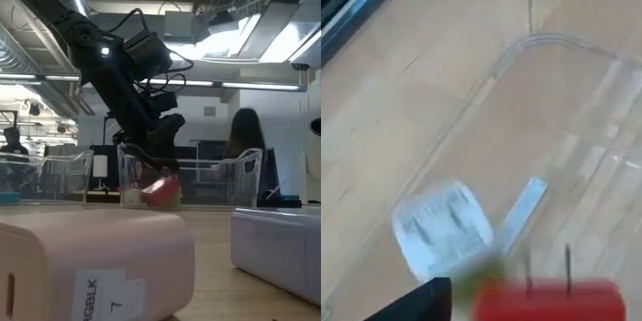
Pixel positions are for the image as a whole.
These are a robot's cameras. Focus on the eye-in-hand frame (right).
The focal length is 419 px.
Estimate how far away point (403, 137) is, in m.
0.224
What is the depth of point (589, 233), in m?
0.193
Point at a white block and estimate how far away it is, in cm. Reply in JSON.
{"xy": [442, 227], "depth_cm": 15.8}
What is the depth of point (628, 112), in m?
0.216
